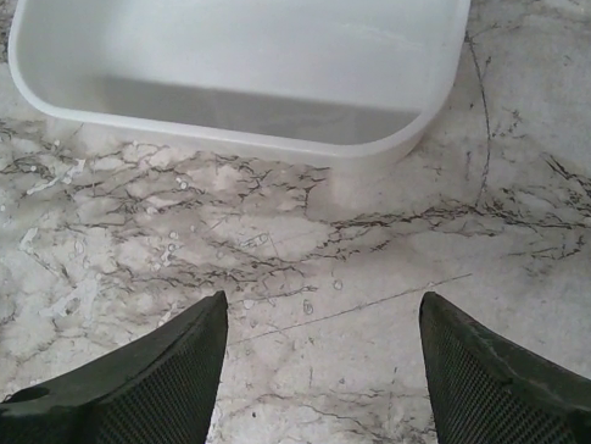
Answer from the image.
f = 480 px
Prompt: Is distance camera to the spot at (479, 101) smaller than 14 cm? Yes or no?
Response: No.

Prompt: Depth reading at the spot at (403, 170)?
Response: Around 28.0 cm.

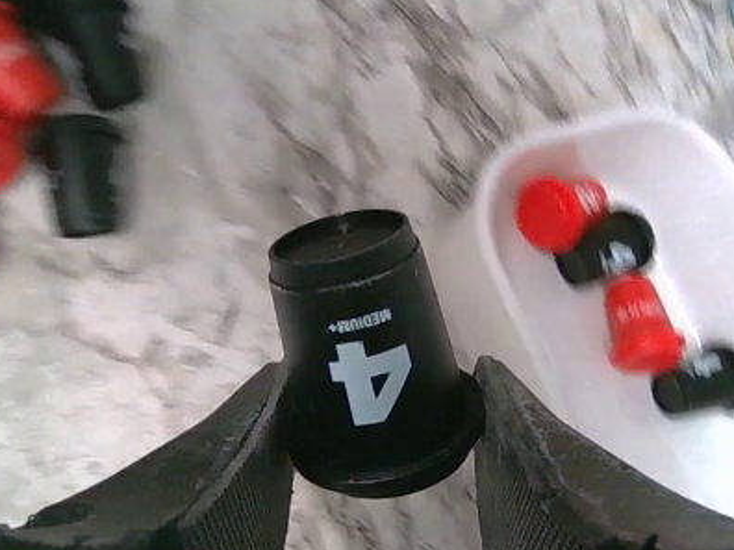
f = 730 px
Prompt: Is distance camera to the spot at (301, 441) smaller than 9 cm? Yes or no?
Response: No.

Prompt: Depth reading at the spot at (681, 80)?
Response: Around 45.9 cm.

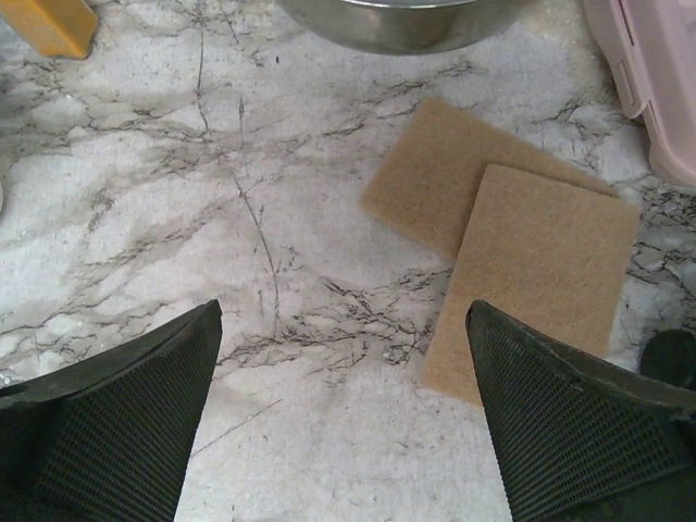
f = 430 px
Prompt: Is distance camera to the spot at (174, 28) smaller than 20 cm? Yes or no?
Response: No.

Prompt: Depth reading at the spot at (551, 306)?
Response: Around 25.5 cm.

